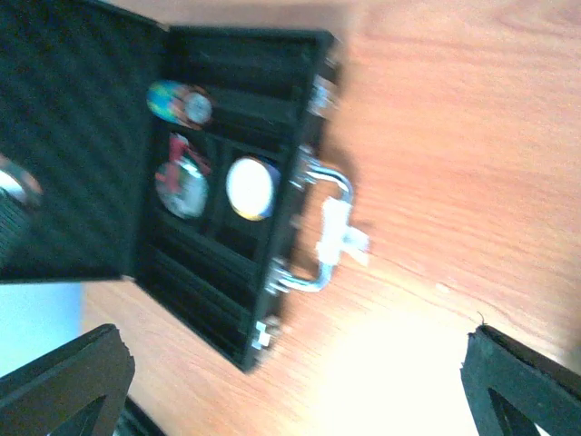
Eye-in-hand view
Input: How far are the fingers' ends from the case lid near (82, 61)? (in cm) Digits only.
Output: 40.3
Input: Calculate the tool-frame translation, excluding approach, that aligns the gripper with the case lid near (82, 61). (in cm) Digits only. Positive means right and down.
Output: (-22.6, -5.9)
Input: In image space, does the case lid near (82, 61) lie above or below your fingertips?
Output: above
